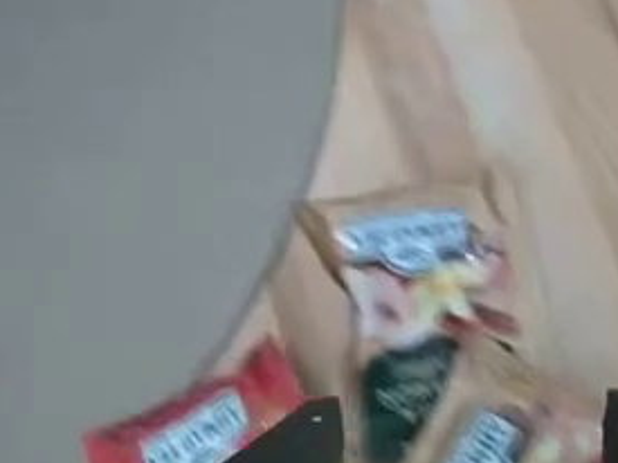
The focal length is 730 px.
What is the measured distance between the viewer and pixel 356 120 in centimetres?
21.7

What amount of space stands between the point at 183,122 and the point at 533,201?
0.109 metres

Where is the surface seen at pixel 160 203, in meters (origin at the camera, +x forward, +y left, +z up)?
(0.225, 0.043, 0.008)

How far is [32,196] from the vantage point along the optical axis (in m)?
0.238

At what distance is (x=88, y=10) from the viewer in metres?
0.255

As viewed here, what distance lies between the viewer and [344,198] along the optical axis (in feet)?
0.681

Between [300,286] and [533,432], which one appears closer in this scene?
[533,432]

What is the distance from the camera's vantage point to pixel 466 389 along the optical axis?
0.568 ft

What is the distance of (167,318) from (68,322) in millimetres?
31

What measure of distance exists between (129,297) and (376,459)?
8.8cm

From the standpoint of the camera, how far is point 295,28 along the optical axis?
0.232 metres

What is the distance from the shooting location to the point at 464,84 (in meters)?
0.211

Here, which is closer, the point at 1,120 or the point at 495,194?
the point at 495,194

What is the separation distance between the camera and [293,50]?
23.0 cm

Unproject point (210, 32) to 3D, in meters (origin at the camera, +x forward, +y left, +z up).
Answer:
(0.240, 0.030, 0.062)

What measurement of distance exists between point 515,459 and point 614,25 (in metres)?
0.126

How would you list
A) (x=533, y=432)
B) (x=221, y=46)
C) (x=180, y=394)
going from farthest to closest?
(x=221, y=46), (x=180, y=394), (x=533, y=432)
